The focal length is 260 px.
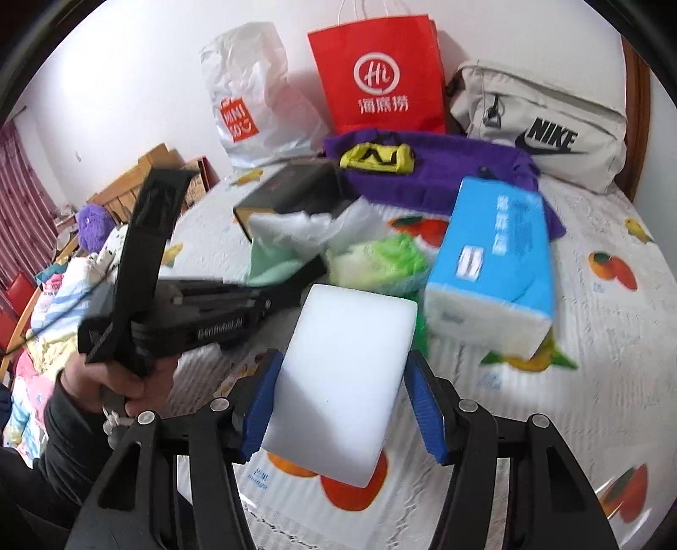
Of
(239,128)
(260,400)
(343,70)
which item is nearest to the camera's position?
(260,400)

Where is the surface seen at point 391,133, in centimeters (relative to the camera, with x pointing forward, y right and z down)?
(36.5, 7.6, -25.1)

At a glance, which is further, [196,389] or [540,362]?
[196,389]

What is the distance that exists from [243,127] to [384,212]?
36.7cm

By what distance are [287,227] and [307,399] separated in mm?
162

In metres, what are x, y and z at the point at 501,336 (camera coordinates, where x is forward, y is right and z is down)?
(0.153, 0.107, 0.033)

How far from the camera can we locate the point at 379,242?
0.703 ft

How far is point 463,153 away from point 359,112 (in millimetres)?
217

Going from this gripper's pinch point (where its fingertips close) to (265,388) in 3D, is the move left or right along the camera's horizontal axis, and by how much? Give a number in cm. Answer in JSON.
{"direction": "left", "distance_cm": 3.1}

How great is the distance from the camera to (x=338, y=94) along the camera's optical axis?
409 millimetres

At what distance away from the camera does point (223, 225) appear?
0.38 metres

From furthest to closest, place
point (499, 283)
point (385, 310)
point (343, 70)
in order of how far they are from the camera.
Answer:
1. point (343, 70)
2. point (499, 283)
3. point (385, 310)

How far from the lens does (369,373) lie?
0.10 metres

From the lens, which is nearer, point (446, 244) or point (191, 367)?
point (446, 244)

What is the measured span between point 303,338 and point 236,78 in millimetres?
516

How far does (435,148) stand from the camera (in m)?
0.40

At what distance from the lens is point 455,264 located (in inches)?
6.21

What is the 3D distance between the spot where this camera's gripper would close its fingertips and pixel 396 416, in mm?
64

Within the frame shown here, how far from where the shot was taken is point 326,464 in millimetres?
89

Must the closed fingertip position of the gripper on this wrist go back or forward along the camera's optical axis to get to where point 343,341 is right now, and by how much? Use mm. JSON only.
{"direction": "back", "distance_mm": 18}

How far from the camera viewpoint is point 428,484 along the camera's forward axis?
0.394 feet

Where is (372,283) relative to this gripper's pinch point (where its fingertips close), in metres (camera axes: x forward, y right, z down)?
(0.062, 0.019, -0.040)

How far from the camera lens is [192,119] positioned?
63.6 cm

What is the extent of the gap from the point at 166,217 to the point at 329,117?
1.677 ft

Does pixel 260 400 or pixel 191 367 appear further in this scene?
pixel 191 367

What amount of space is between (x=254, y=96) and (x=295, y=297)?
0.41 metres

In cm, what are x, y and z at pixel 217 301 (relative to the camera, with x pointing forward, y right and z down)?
(16.3, -8.6, 0.9)
